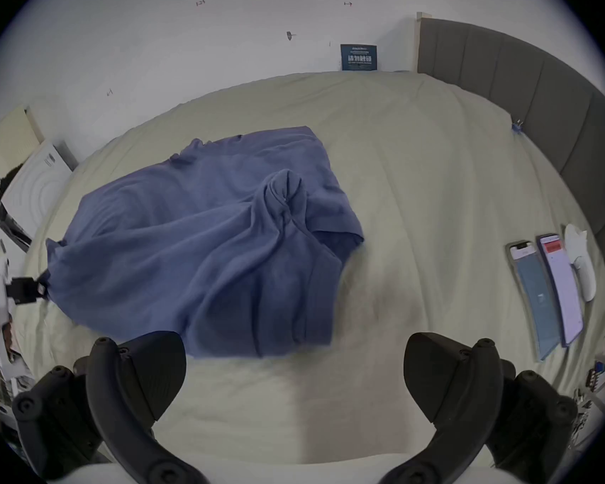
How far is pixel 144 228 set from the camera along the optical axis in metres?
0.216

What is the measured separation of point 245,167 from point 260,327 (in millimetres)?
199

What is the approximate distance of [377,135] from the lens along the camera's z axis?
10.76 inches

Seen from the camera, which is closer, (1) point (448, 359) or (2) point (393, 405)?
(1) point (448, 359)

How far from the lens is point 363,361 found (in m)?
0.130

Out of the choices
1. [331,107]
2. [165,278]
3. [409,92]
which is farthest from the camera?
[409,92]

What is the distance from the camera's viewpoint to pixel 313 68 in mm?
702

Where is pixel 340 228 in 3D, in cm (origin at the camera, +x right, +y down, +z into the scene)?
(3.4, -1.2, 17.9)

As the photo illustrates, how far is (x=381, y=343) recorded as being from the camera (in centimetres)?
13.5

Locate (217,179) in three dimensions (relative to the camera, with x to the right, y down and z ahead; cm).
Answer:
(-11.2, -8.4, 24.4)

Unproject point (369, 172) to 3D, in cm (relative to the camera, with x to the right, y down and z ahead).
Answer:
(8.3, -8.5, 23.0)

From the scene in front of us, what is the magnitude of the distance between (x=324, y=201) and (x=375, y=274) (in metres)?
0.085

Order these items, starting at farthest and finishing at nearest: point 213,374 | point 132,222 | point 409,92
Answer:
1. point 409,92
2. point 132,222
3. point 213,374

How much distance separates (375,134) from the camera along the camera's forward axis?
27.6 cm

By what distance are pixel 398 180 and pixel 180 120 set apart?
63.8 centimetres

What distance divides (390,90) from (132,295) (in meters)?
0.683

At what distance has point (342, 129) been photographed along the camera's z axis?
292 mm

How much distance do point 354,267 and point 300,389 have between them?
109 millimetres

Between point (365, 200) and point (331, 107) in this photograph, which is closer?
point (365, 200)

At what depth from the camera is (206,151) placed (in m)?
0.287

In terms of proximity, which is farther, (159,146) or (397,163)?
(159,146)

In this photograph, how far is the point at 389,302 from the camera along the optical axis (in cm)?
15.1

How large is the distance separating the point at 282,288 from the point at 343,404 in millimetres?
100
